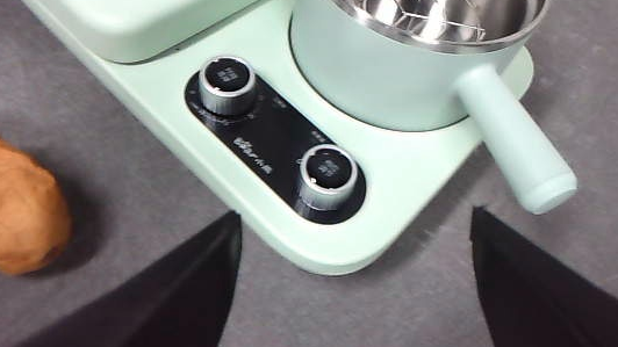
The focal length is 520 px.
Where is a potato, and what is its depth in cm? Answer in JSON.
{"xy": [24, 224], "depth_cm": 27.4}
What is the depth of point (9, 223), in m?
0.27
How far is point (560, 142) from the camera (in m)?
0.44
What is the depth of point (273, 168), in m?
0.31
